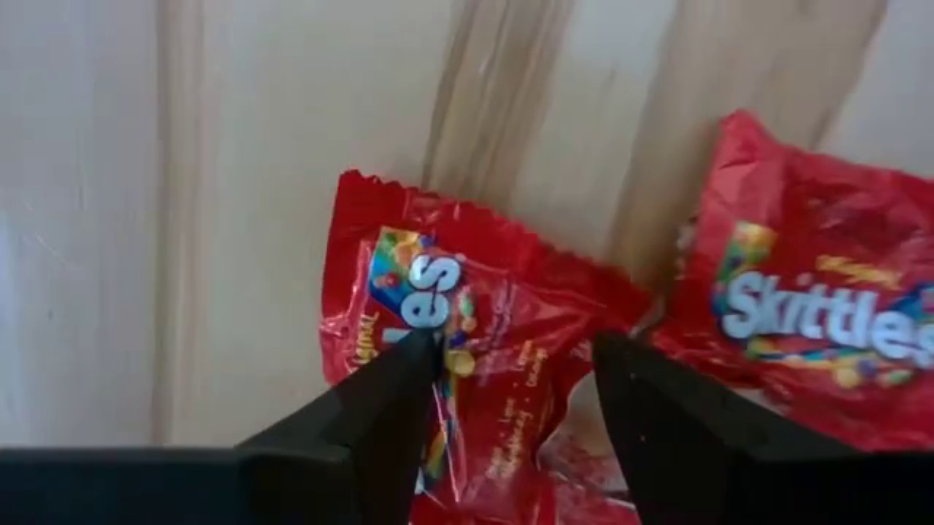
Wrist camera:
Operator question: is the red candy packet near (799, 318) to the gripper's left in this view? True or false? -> false
